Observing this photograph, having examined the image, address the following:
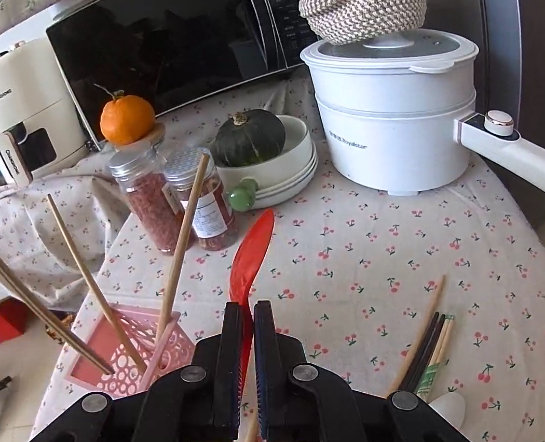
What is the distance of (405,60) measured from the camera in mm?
271

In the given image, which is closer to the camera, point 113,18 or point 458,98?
point 458,98

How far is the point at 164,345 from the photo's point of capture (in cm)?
18.9

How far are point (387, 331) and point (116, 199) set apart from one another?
53.0 centimetres

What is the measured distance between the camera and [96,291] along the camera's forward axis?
220 millimetres

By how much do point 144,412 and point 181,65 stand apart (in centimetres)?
53.7

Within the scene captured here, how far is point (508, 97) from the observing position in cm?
36.9

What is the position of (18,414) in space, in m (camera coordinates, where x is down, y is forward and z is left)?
(0.520, 0.530, 0.669)

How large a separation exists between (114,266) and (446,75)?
0.482m

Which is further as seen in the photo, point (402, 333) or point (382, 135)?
point (382, 135)

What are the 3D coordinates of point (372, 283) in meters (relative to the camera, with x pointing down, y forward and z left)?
(0.062, 0.308, -0.101)

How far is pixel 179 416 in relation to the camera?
5.9 centimetres

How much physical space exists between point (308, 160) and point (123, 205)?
0.383 metres

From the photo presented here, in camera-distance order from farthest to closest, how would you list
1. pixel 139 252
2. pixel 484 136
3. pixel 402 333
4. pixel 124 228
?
pixel 124 228 → pixel 139 252 → pixel 484 136 → pixel 402 333

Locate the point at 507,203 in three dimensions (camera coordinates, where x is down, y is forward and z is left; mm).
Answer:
(-24, 331, -304)

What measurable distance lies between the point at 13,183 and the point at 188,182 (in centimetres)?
49.1

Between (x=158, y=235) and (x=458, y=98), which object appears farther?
(x=158, y=235)

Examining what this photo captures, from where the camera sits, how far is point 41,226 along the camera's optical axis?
521mm

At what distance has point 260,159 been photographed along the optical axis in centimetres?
40.9

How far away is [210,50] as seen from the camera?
48.3 cm

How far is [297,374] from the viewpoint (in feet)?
0.248

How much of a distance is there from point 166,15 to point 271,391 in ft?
1.779

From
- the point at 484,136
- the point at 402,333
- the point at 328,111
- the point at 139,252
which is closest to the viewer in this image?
the point at 402,333
